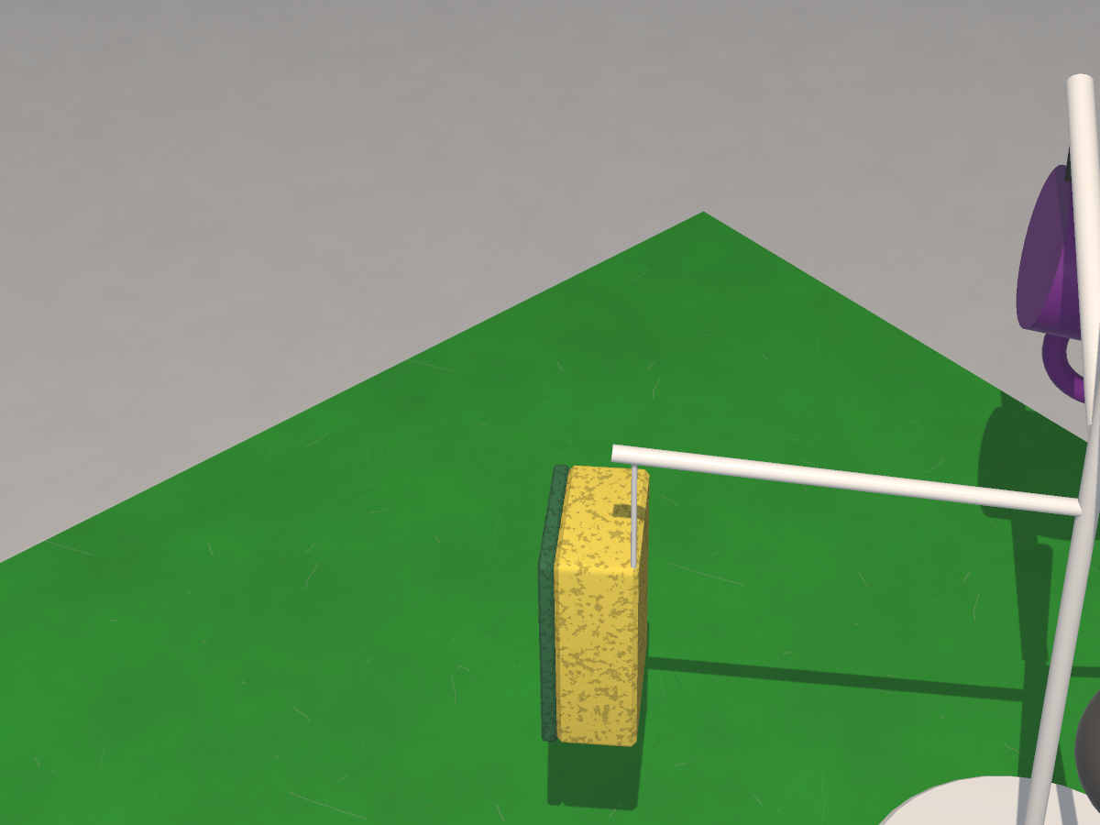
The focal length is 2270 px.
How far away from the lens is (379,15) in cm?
309.7

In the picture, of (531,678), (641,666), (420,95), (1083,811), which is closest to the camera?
(641,666)

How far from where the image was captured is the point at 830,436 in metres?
1.193

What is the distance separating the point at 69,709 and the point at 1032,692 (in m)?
0.443

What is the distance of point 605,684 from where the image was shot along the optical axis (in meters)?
0.876

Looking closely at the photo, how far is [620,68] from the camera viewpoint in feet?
9.756

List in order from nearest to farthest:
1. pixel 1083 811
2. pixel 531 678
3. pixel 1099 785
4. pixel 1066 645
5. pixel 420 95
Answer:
pixel 1099 785, pixel 1066 645, pixel 1083 811, pixel 531 678, pixel 420 95

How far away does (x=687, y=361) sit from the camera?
124.6 centimetres

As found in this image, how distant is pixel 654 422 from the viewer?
3.954ft

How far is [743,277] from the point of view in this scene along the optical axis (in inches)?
51.52

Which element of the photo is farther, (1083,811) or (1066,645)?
(1083,811)

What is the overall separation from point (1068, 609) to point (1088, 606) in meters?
0.267

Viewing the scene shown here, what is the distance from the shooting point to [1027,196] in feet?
8.920

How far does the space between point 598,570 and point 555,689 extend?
67mm

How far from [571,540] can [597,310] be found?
0.445 m

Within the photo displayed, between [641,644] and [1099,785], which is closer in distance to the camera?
[1099,785]

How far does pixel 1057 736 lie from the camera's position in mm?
874

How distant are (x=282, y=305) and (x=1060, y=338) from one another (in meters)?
1.722

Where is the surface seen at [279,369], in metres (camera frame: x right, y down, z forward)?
(-0.295, -0.046, 2.473)

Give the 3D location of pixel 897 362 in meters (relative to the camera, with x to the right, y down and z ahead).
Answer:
(0.190, -0.027, 1.243)

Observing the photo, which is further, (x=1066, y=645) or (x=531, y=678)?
(x=531, y=678)

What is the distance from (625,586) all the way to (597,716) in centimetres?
7.0

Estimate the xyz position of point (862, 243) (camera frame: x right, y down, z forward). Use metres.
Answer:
(0.363, -0.197, 2.646)
